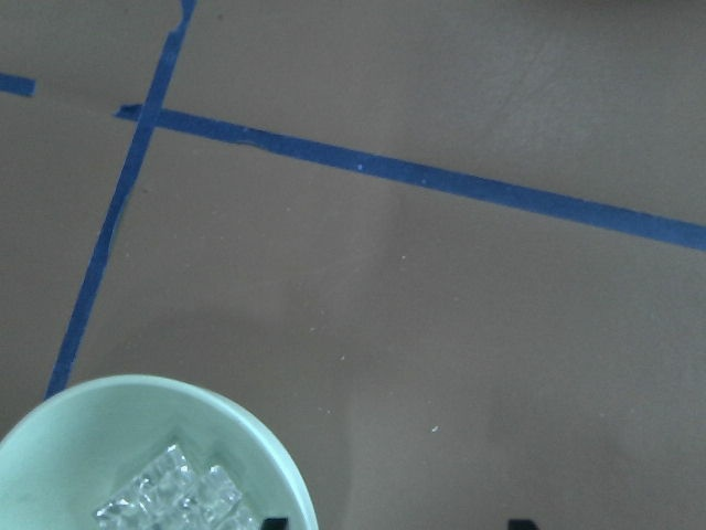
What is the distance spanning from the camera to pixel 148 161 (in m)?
0.26

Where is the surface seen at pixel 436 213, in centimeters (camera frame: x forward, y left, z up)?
(22.8, -3.7, 2.2)

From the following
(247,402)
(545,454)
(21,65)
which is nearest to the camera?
(545,454)

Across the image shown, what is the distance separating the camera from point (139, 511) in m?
0.23

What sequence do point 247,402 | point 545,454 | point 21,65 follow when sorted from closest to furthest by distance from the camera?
1. point 545,454
2. point 247,402
3. point 21,65

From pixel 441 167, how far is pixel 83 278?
18.2 cm

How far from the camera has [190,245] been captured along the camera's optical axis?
9.66 inches

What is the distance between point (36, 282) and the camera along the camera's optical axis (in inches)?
10.10

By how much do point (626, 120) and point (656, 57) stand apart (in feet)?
0.10

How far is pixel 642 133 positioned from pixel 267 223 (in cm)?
17.0

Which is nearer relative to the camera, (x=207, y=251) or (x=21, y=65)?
(x=207, y=251)

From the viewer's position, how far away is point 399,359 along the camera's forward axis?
8.73 inches

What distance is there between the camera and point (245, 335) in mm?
235

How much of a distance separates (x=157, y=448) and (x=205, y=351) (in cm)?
4.6

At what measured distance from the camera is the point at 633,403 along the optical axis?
20.4 cm

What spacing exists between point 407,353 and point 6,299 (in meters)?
0.20

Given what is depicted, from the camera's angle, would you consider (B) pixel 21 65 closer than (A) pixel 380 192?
No

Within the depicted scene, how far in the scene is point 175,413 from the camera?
22.3cm

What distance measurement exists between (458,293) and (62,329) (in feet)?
0.63

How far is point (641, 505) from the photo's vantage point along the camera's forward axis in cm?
19.8

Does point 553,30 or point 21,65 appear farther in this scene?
point 21,65

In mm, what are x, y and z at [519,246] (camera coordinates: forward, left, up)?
(220, -71, 7)

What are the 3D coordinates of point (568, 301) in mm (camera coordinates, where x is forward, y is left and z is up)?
(213, -90, -16)
